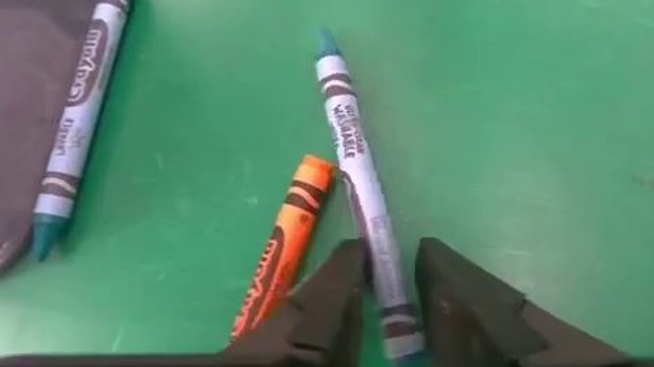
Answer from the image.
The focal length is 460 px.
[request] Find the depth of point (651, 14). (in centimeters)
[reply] Around 11.1 centimeters.
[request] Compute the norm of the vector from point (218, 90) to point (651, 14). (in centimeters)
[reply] Straight line: 11.6 centimeters.
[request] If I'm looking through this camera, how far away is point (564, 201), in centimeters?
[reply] About 10.3 centimeters from the camera.
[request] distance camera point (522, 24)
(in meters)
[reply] It's 0.117 meters away.
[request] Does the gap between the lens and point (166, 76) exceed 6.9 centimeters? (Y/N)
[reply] Y
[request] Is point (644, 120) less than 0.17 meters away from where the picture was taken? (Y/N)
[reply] Y
